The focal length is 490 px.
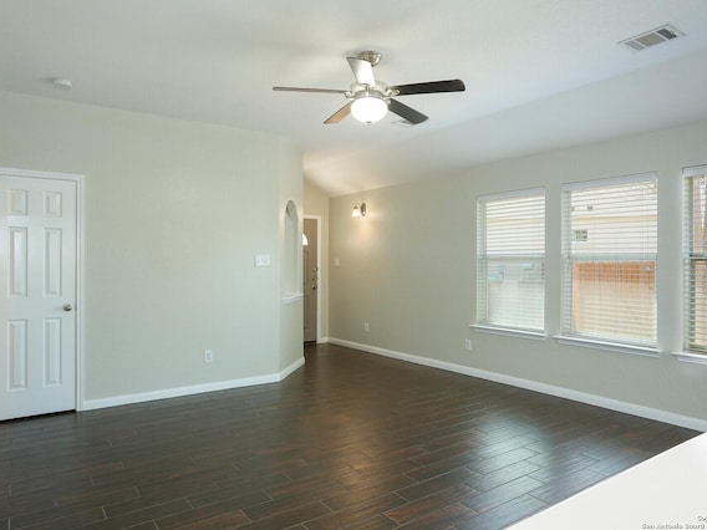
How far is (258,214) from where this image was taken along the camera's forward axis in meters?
5.46

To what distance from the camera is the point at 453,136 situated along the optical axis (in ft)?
17.5

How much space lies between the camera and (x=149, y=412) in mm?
4412

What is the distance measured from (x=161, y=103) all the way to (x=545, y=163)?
3.82 m

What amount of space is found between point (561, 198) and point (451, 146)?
1.33 meters

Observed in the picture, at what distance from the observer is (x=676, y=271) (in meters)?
4.17

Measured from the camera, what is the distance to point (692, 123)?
13.2ft

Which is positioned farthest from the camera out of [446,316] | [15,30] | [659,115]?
[446,316]

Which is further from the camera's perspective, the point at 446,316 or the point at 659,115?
the point at 446,316

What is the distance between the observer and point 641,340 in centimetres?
445

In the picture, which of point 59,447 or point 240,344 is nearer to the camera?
point 59,447

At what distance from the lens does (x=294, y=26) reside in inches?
118

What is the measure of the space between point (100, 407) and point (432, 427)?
119 inches

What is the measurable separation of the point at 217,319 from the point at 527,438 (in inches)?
126

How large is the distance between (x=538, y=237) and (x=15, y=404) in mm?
5207

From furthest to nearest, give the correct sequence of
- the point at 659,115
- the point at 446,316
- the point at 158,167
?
the point at 446,316
the point at 158,167
the point at 659,115

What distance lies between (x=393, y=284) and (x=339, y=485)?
14.1 feet

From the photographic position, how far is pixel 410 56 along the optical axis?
3.40 metres

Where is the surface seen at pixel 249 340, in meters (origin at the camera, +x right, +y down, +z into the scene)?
(-1.14, 0.82, 5.39)

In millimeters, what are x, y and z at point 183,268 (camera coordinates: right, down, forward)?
(-1718, 32, 4975)

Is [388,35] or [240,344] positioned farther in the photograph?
[240,344]

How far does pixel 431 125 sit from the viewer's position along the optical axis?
5.17 meters

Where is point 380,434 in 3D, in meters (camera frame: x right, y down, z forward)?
(0.21, 1.33, 3.87)
